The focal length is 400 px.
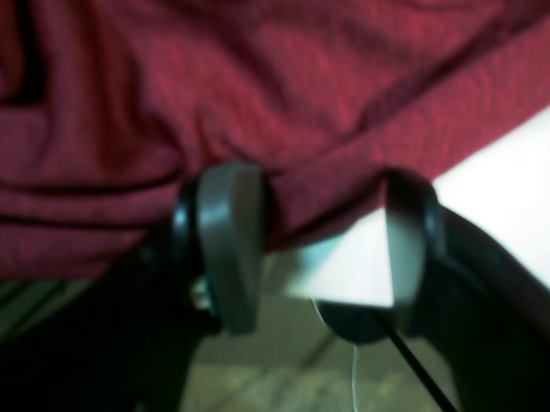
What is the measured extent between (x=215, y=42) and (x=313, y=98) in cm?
2.8

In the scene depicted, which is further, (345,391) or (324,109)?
(345,391)

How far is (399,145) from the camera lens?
0.348 feet

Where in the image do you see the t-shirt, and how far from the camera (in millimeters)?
[293, 71], 111 millimeters

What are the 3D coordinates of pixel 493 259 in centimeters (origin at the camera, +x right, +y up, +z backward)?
(3.9, -0.9, -6.8)

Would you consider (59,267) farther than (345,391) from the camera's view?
No

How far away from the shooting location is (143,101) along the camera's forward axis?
105mm

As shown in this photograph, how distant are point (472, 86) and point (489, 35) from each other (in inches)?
0.64

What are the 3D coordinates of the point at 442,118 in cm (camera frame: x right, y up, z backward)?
(4.5, 2.4, -10.5)

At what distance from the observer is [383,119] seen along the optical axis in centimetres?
10.9

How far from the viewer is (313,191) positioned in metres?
0.11

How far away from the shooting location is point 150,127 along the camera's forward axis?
0.353 feet

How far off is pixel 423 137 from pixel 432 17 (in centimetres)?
3.5

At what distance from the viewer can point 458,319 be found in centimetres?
7.2

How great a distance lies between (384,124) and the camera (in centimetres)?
10.6

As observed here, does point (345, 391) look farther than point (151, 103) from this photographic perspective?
Yes

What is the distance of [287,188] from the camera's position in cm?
10.7

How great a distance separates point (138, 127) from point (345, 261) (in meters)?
0.07
